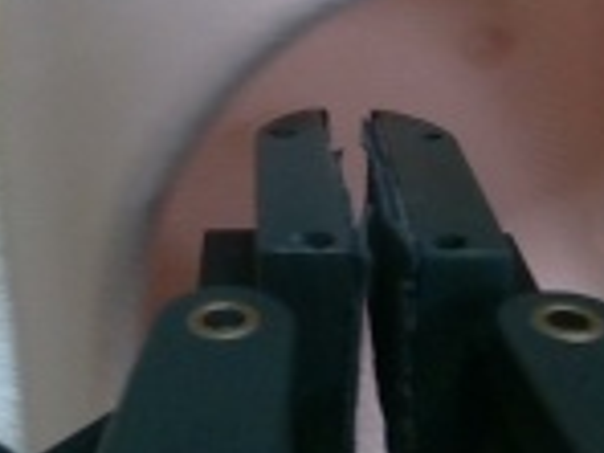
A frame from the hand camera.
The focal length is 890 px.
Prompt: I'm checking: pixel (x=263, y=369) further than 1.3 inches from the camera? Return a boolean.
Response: true

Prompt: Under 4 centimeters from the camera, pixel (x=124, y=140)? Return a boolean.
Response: false

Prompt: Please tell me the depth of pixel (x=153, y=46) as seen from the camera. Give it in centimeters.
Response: roughly 9.5 centimeters

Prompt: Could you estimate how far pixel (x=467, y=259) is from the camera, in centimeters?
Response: roughly 8.3 centimeters

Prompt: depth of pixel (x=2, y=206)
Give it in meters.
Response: roughly 0.147 meters

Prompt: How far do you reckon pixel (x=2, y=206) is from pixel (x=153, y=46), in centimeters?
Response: roughly 6.4 centimeters

